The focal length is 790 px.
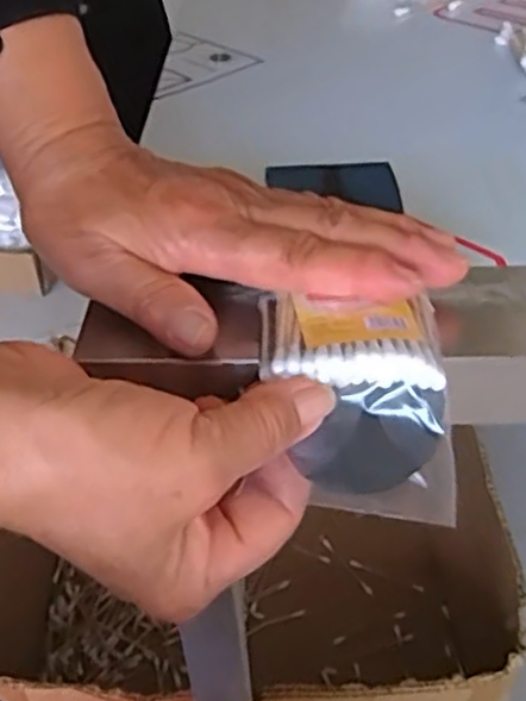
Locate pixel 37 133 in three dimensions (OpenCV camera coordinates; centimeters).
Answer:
(-8.4, -8.0, 30.0)

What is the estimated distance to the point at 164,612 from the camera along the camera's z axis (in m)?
0.22

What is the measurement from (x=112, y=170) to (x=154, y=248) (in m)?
0.04

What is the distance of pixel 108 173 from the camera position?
0.958 feet

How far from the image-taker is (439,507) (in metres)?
0.24

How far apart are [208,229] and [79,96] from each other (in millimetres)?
86

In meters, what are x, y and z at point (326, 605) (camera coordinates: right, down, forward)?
(0.056, 0.227, 0.695)

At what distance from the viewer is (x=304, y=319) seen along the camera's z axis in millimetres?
270

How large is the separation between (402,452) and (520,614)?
0.34 meters

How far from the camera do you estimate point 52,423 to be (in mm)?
196

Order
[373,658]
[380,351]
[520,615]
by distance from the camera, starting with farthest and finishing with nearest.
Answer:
[373,658] > [520,615] > [380,351]

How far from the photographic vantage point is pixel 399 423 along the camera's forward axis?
25.1 cm

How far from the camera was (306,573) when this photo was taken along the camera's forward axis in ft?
2.35

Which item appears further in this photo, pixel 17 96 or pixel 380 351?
pixel 17 96

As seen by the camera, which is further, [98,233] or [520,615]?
[520,615]

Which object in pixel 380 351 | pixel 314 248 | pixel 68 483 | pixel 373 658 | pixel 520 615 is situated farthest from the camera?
pixel 373 658

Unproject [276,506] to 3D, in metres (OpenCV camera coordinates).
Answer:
(0.004, 0.049, 0.248)

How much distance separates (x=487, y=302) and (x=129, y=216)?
13.3 centimetres

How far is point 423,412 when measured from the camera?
247 mm

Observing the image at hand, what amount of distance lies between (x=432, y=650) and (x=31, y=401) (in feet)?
1.85

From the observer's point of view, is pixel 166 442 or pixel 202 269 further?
pixel 202 269

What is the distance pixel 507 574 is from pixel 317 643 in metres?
0.20

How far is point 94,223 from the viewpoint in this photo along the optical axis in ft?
0.92
